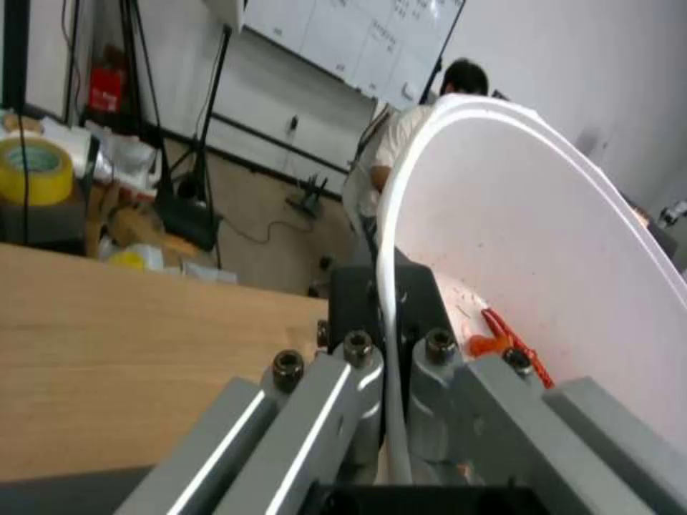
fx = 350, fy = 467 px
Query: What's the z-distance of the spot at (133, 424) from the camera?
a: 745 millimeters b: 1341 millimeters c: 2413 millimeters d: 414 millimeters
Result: d
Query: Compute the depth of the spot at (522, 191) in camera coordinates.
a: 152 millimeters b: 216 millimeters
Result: b
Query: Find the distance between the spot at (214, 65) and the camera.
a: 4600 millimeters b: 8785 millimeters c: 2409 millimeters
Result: c
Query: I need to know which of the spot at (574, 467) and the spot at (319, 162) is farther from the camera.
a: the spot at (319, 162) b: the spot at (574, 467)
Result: a
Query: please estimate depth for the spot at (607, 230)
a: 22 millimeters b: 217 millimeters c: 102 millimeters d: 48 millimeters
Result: b
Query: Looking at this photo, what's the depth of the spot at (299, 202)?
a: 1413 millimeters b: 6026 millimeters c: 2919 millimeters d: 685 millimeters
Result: c
